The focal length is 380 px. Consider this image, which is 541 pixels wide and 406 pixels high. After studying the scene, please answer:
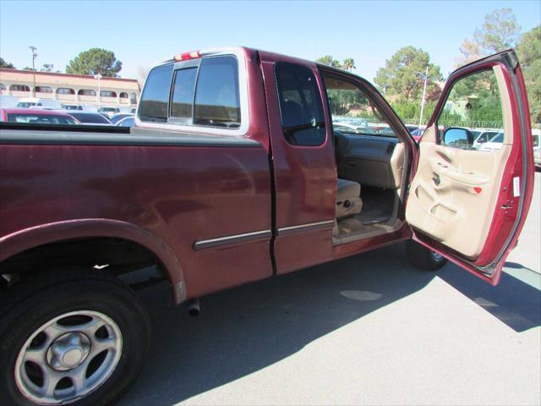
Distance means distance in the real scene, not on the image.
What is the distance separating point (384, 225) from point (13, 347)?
3067 mm

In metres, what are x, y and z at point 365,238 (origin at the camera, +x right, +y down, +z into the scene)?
(0.85, 0.31, 3.40)

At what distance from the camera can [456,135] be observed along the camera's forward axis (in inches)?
132

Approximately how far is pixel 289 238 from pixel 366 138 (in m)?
2.42

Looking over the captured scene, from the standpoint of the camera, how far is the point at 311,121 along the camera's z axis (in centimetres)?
285

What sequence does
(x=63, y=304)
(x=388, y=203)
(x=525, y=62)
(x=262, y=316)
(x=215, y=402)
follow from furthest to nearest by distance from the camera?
(x=525, y=62) → (x=388, y=203) → (x=262, y=316) → (x=215, y=402) → (x=63, y=304)

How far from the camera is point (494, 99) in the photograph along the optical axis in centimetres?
325

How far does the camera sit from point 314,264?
2.98 m

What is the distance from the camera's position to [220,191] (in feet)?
7.39

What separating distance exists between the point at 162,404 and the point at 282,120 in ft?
6.36

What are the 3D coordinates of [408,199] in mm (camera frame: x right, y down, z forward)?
(1342, -37, 3684)

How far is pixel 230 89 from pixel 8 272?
1.74 meters

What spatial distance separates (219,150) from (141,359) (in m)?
1.28

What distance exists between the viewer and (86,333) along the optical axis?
1.99 meters

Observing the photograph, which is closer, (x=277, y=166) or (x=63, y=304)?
(x=63, y=304)

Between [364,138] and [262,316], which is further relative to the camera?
[364,138]

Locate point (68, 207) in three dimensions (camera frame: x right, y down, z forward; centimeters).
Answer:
(-93, 2, 175)

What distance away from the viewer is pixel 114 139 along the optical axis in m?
1.90

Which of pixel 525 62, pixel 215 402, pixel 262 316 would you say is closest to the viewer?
pixel 215 402

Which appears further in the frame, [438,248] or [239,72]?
[438,248]

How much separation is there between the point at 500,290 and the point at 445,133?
1.83 metres

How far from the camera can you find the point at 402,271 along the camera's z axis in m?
4.31

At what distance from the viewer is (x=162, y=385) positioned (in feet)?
7.78
